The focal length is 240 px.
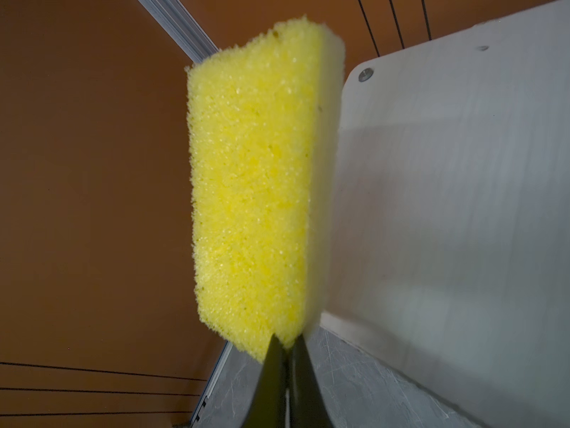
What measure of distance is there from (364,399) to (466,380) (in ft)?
1.264

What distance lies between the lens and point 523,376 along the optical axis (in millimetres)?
79

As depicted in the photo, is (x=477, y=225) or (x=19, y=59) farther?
(x=19, y=59)

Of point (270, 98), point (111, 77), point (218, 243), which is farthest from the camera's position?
point (111, 77)

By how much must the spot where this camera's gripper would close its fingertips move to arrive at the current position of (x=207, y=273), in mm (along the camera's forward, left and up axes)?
(24, 38, 21)

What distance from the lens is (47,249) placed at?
40.7cm

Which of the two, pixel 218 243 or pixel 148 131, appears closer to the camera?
pixel 218 243

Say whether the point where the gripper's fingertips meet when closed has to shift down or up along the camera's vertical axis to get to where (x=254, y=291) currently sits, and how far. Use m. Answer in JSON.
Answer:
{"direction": "up", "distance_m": 0.018}

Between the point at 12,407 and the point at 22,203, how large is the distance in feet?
1.045

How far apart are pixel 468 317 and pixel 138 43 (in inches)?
23.76

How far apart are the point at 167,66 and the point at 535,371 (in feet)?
2.025

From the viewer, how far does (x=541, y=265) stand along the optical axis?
3.43 inches

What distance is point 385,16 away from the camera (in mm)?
322

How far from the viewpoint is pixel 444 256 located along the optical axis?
0.340ft

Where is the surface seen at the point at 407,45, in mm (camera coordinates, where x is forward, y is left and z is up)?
(340, -179, 229)

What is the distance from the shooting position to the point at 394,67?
7.03 inches

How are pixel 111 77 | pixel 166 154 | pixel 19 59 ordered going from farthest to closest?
pixel 166 154 → pixel 111 77 → pixel 19 59

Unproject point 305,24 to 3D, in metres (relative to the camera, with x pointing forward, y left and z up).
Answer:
(0.077, -0.007, 0.058)

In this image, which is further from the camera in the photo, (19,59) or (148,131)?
(148,131)

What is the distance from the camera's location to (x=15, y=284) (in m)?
0.387

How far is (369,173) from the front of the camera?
0.481 ft

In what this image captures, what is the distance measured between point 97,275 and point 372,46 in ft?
2.004

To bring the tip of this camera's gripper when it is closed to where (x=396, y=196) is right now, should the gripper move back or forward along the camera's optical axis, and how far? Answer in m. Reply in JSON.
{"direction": "forward", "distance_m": 0.032}

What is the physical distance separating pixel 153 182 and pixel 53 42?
24.8cm

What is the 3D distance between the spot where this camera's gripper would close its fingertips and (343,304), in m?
0.038

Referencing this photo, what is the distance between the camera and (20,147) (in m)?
0.369

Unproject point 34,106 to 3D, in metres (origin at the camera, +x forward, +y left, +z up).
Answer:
(0.372, 0.391, 0.157)
